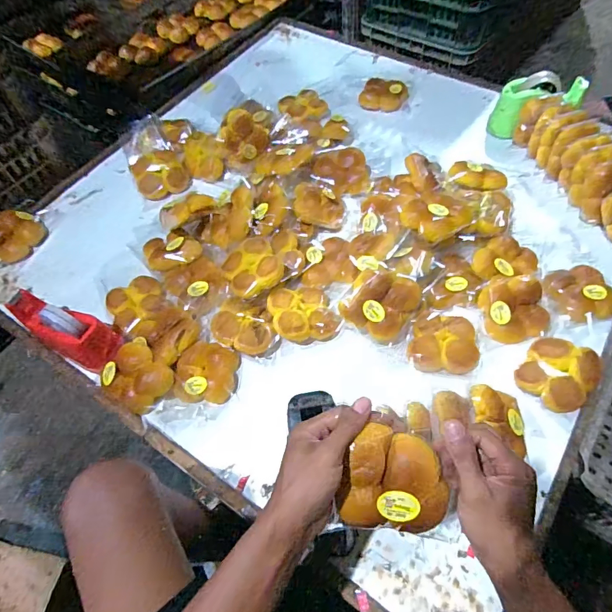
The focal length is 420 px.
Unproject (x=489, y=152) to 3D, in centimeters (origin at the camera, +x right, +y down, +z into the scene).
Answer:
(42.4, -35.2, 96.8)

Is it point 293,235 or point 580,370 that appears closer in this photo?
point 580,370

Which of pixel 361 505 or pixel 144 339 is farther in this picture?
pixel 144 339

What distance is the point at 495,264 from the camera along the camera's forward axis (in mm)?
729

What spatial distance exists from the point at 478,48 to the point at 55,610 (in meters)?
1.608

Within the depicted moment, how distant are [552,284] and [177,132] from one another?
2.895ft

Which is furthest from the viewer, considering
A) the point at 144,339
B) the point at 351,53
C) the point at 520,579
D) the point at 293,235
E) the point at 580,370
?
the point at 351,53

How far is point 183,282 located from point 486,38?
1095mm

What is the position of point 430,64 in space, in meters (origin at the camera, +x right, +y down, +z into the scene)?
(0.381, -0.733, 1.303)

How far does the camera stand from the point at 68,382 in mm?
989

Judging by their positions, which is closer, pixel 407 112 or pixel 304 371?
pixel 304 371

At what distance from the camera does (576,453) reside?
0.598 metres

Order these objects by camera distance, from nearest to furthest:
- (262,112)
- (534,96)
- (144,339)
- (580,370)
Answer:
(580,370) < (144,339) < (534,96) < (262,112)

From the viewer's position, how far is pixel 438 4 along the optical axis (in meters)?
1.194

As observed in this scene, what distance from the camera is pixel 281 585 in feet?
1.128

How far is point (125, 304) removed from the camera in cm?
79.3

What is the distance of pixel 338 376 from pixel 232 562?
0.430 m

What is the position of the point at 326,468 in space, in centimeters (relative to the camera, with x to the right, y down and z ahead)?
(1.8, 14.7, 36.5)

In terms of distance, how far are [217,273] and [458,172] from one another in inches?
20.74

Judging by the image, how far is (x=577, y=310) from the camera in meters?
0.695

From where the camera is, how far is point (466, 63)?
4.080ft

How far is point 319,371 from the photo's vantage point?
0.737 meters

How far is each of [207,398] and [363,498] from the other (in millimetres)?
379
